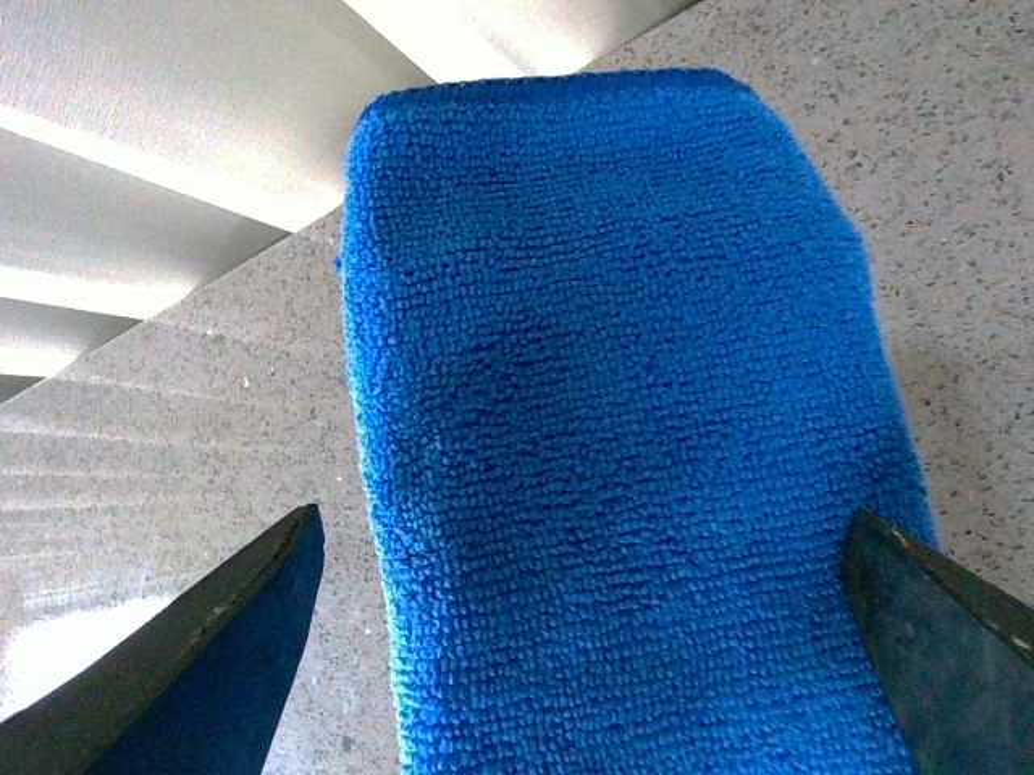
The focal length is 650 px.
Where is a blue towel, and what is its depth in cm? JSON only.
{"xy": [626, 399], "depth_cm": 10.9}
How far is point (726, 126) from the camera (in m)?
0.128
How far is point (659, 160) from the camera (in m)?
0.125
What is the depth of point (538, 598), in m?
0.100
